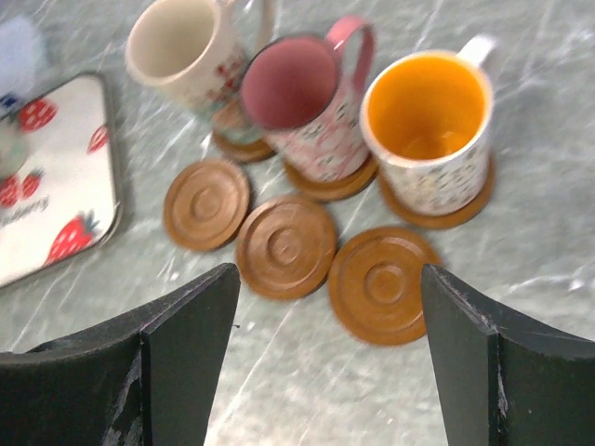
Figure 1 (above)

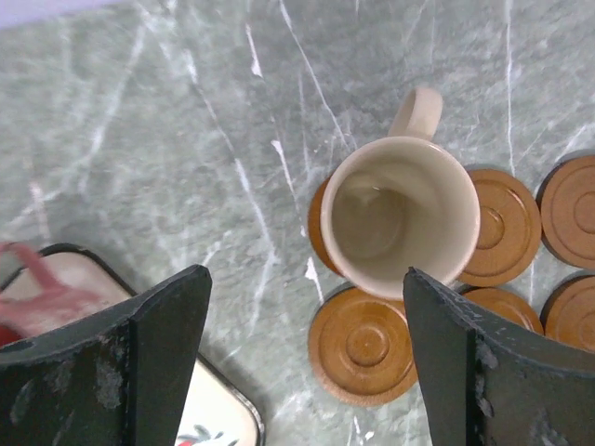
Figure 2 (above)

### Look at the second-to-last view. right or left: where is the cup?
Right.

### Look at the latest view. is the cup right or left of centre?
Right.

